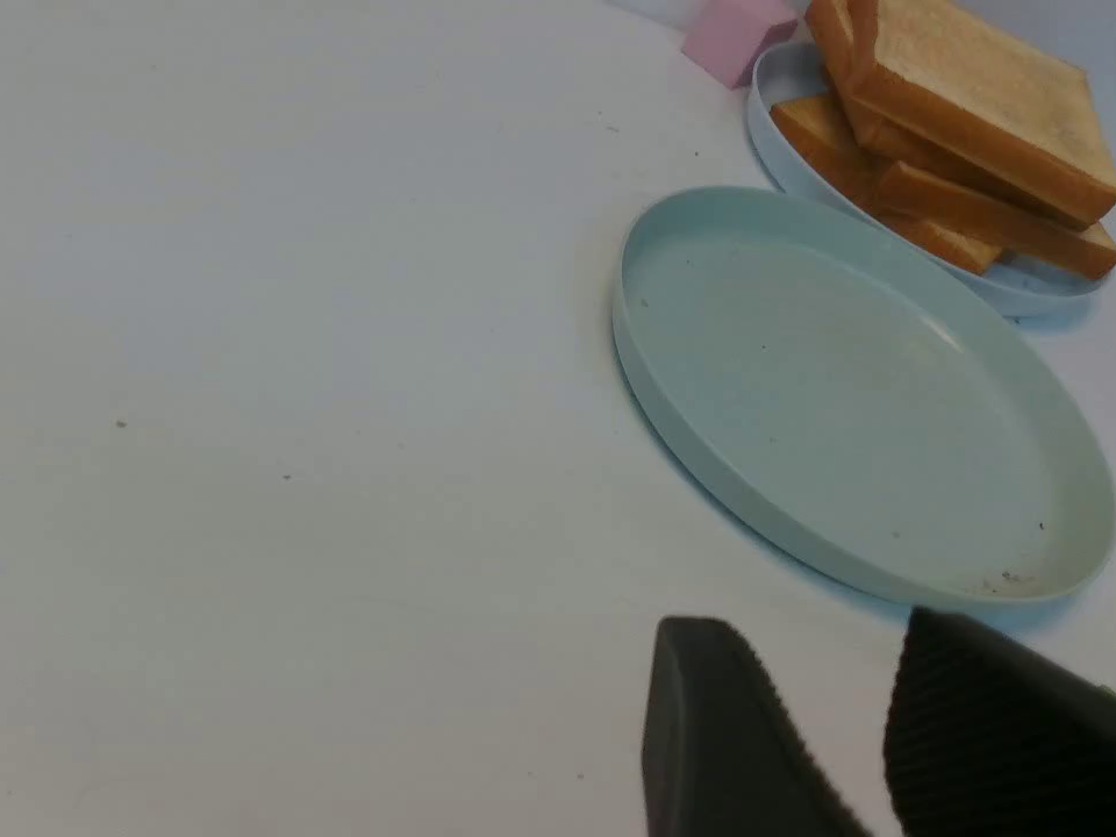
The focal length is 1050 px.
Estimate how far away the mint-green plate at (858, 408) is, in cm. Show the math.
Real span ~ 17.8 cm
Opposite edges: (628, 235), (1088, 579)
Span in the image = sqrt((1088 - 628)**2 + (579 - 235)**2) = 574 px
Distance = focal length * real span / span in the image = 1050 * 17.8 / 574 = 32.6 cm
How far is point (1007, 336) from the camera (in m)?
0.399
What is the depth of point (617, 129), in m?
0.446
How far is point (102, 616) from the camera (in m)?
0.219
